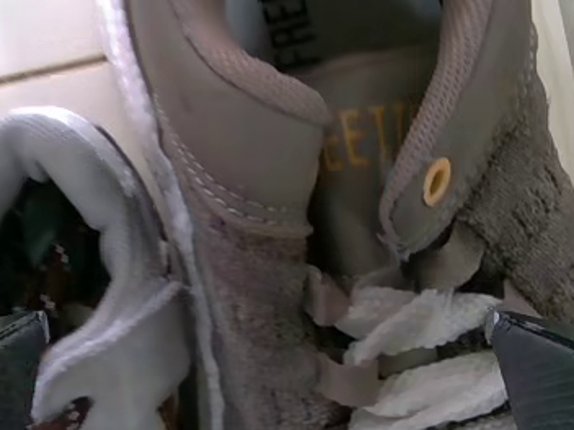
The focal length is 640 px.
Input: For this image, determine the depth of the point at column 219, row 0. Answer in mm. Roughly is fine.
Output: Depth: 108 millimeters.
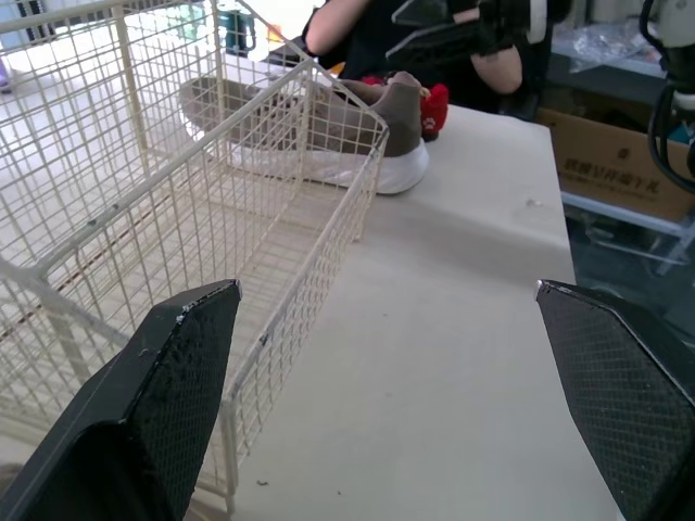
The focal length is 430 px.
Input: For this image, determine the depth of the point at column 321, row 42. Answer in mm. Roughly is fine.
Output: Depth: 1006 millimeters.
